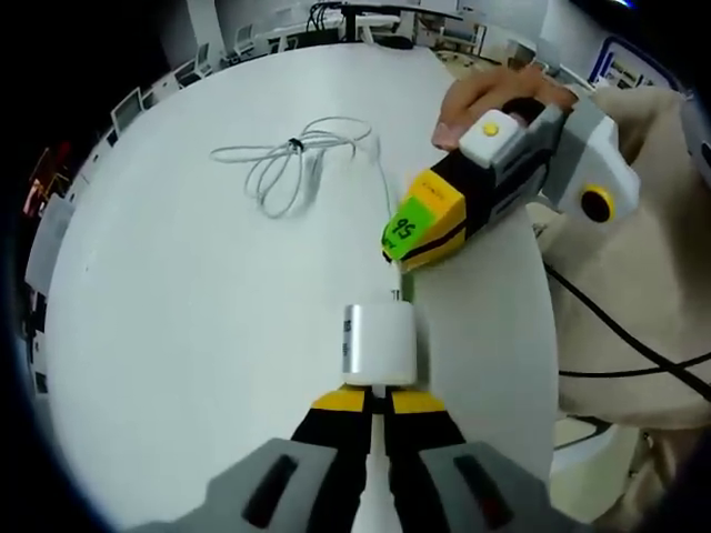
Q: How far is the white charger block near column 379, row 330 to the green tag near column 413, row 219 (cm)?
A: Roughly 5.6 centimeters.
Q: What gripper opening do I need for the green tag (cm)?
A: Roughly 1.7 centimeters.
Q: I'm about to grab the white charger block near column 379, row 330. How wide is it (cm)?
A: Roughly 3.4 centimeters.
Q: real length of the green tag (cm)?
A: Roughly 3.1 centimeters.
